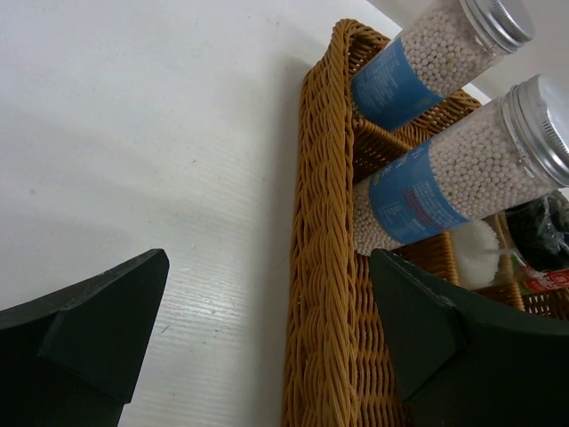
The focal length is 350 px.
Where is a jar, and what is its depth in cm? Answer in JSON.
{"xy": [459, 37], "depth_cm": 21.1}
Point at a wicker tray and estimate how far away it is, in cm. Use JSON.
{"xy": [339, 373], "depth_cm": 16.3}
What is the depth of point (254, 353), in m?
0.208
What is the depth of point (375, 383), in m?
0.234
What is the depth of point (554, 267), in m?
0.226
